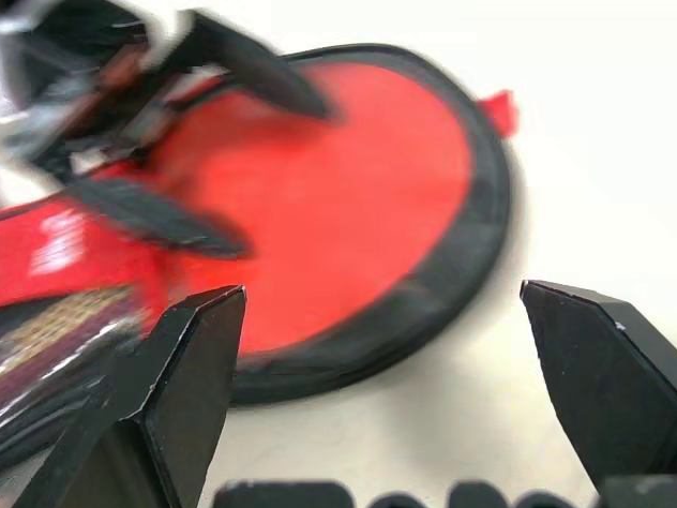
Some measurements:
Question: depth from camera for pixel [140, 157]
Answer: 197 mm

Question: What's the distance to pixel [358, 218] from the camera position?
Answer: 172 mm

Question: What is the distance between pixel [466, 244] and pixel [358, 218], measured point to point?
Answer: 43 mm

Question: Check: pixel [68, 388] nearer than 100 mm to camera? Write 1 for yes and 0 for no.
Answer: 0

